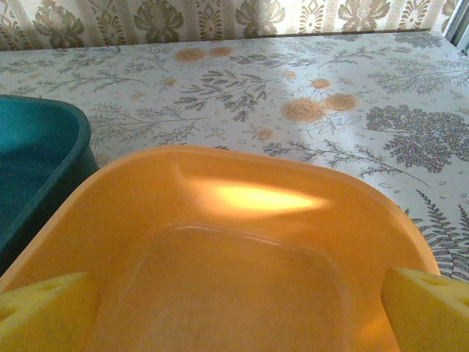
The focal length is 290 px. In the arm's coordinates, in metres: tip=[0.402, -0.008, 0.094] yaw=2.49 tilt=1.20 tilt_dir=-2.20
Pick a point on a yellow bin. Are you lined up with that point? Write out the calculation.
Yellow bin: pixel (214, 249)
Where the gripper would land if it went straight down: (246, 343)
Offset right in the image ≈ -0.018 m
Offset up in the image ≈ 0.054 m
Image right, in the arm's axes = (cos(yaw), sin(yaw)) = (cos(2.49), sin(2.49)) = (-0.795, 0.606)
Image up, in the arm's axes = (-sin(yaw), cos(yaw)) = (-0.606, -0.795)
Move = offset right × image right + offset up × image up = -0.018 × (-0.795, 0.606) + 0.054 × (-0.606, -0.795) = (-0.018, -0.054) m
Goal = tip + move = (0.402, -0.008) + (-0.018, -0.054) = (0.384, -0.062) m
Length of the move = √((-0.018)² + (-0.054)²) = 0.057 m
Lined up (within 0.02 m)? 0.057 ≥ 0.02, so no
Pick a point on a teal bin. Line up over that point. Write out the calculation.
Teal bin: pixel (46, 155)
Where the gripper would land if it went straight down: (246, 343)
Offset right in the image ≈ -0.156 m
Offset up in the image ≈ 0.132 m
Image right, in the arm's axes = (cos(yaw), sin(yaw)) = (cos(2.49), sin(2.49)) = (-0.795, 0.606)
Image up, in the arm's axes = (-sin(yaw), cos(yaw)) = (-0.606, -0.795)
Move = offset right × image right + offset up × image up = -0.156 × (-0.795, 0.606) + 0.132 × (-0.606, -0.795) = (0.044, -0.199) m
Goal = tip + move = (0.402, -0.008) + (0.044, -0.199) = (0.446, -0.207) m
Length of the move = √(0.044² + (-0.199)²) = 0.204 m
Lined up to begin with (within 0.02 m)? 0.204 ≥ 0.02, so no
